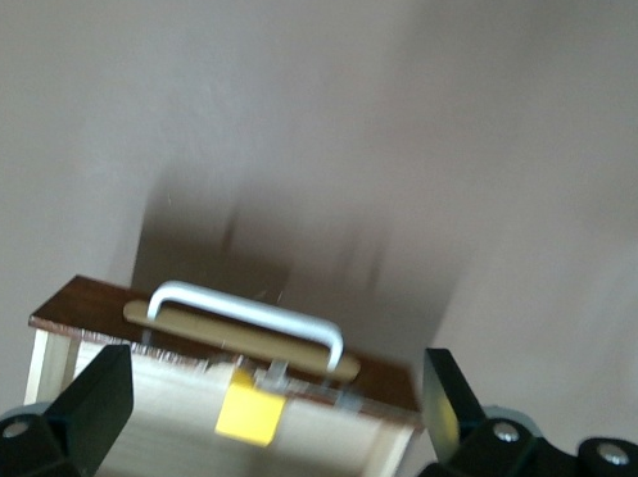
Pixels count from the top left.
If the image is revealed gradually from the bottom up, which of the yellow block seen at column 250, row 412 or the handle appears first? The yellow block
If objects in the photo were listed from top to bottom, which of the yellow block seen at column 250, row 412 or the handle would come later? The yellow block
